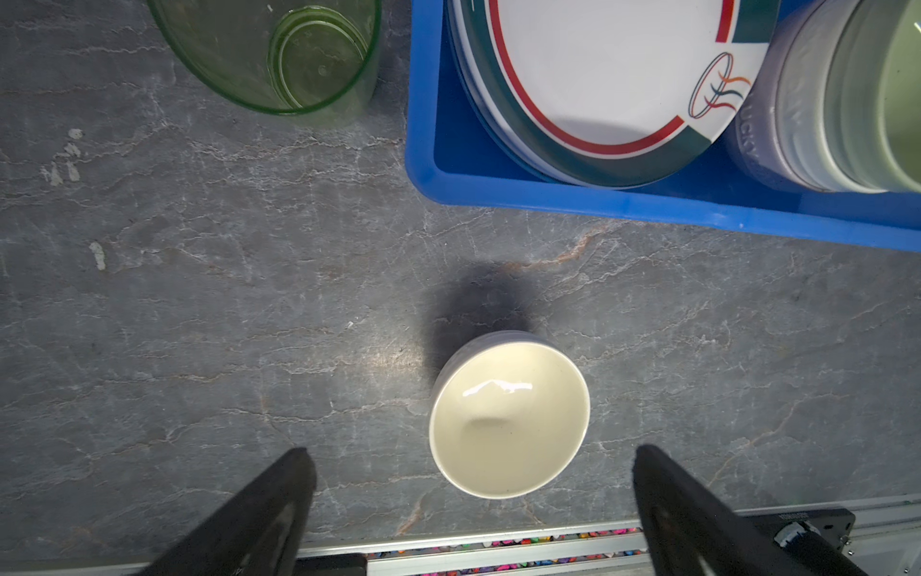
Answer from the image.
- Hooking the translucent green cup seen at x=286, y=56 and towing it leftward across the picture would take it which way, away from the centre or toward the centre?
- Away from the centre.
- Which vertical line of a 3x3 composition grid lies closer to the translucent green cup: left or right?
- Left.
